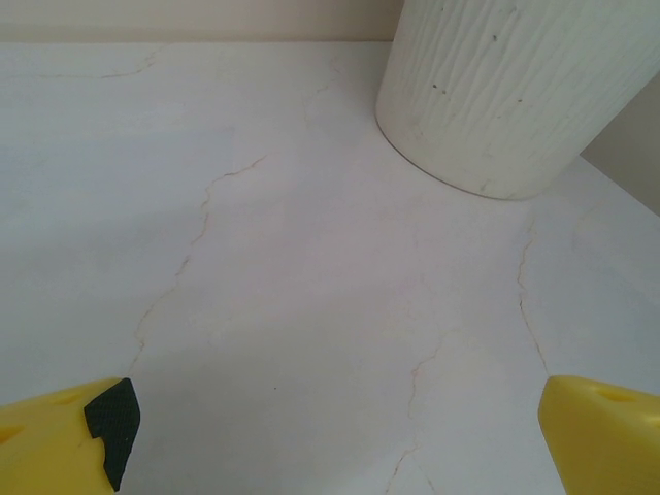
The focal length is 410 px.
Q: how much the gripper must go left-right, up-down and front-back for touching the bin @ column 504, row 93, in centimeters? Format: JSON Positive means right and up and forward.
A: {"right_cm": 14.0, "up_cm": 4.2, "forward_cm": 28.5}
